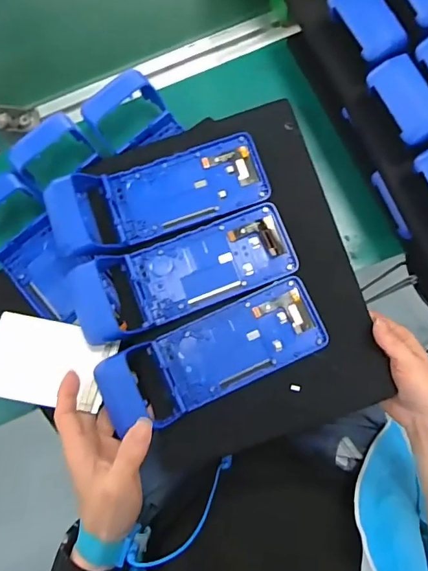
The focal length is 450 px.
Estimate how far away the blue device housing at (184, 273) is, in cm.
45.7
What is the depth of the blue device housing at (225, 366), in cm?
45.4
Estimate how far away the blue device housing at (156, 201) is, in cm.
46.9
